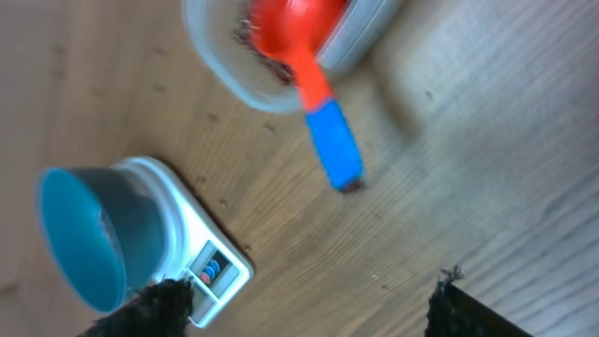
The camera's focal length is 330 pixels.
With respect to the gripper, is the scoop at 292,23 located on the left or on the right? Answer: left
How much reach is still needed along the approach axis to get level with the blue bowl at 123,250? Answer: about 0.178 m
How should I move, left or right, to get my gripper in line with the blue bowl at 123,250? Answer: left
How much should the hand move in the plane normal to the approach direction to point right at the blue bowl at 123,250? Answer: left: 0.182 m and down: 0.119 m
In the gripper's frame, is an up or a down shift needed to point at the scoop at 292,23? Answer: up
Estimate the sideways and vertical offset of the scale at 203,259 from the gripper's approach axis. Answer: left: 0.126 m and down: 0.166 m
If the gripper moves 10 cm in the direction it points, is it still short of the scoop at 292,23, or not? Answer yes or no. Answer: yes
